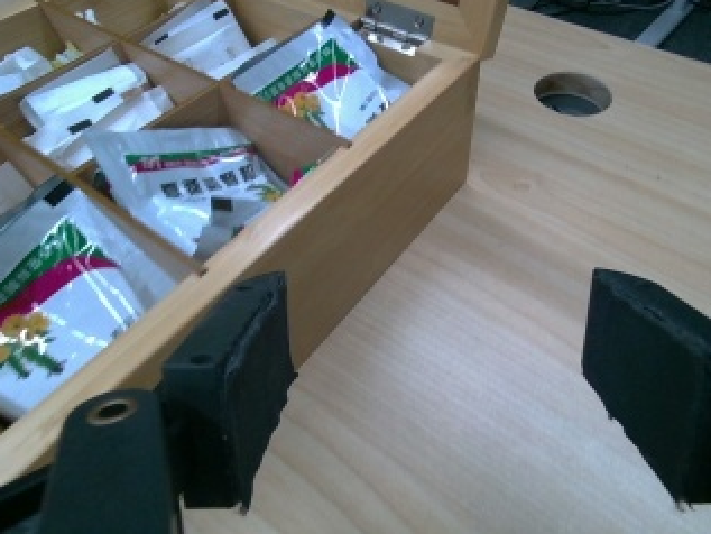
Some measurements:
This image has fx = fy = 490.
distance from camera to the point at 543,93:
32.3 cm.
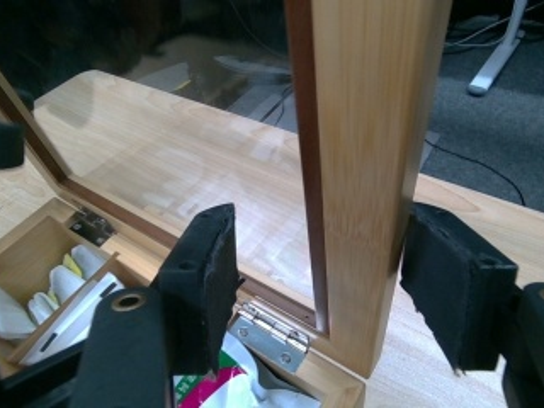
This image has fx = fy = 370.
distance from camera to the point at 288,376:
16.2 cm.
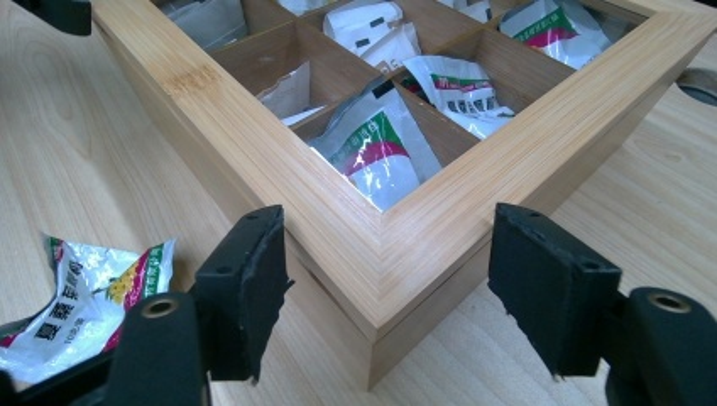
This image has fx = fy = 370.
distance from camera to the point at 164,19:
17.0 cm.
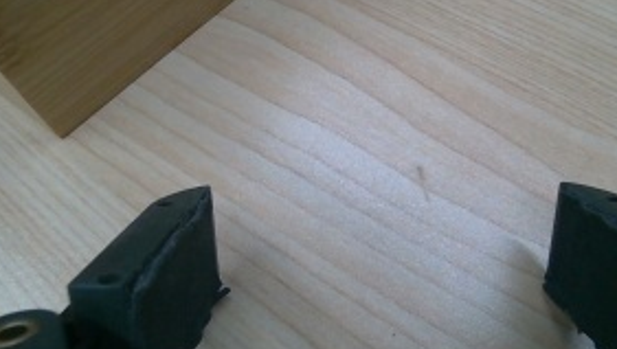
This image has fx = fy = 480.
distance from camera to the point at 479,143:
11.8 cm.
